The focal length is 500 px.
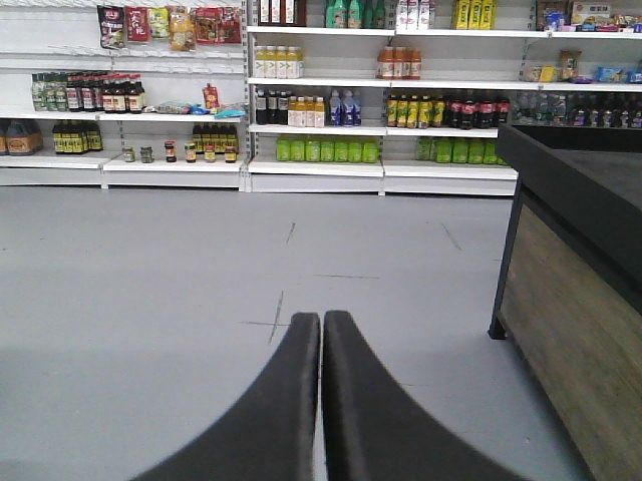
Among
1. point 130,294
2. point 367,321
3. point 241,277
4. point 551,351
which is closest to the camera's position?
point 551,351

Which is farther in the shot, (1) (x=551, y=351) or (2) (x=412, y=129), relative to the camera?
(2) (x=412, y=129)

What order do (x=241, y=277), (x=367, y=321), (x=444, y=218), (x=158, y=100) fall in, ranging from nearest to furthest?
(x=367, y=321) → (x=241, y=277) → (x=444, y=218) → (x=158, y=100)

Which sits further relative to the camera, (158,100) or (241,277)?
(158,100)

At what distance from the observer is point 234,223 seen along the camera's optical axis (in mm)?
2690

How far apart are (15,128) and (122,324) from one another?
2.190m

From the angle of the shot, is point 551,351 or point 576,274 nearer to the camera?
point 576,274

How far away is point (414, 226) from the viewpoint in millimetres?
2694

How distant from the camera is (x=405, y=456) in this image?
0.207 ft

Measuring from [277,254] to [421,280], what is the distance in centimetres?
68.1

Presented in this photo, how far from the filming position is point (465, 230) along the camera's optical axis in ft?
8.734

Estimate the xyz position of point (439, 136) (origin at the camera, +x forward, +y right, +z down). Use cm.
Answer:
(331.5, 80.5, -59.5)

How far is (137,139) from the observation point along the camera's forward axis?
345.1cm

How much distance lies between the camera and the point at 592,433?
1.082 meters

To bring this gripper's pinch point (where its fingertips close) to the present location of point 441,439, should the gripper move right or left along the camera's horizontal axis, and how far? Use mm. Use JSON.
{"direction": "right", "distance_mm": 17}

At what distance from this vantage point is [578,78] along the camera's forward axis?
3.116 meters

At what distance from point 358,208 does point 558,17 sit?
1627mm

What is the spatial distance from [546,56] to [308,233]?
199.3 centimetres

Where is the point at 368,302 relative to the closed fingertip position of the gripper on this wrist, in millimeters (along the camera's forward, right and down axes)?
(1826, 193, 271)

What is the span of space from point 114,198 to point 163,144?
1.973 feet

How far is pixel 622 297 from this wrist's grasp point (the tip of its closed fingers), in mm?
1071

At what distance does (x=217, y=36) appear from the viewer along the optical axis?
10.523 feet

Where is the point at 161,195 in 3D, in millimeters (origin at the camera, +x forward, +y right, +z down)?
(3103, -987, -186)

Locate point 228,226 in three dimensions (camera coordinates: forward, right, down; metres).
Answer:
(2.643, -0.486, 0.007)

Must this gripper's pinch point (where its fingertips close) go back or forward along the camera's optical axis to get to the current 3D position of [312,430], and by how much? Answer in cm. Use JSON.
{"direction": "back", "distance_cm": 4.8}

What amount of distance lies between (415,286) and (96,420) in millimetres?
1267

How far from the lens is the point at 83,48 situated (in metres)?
3.243
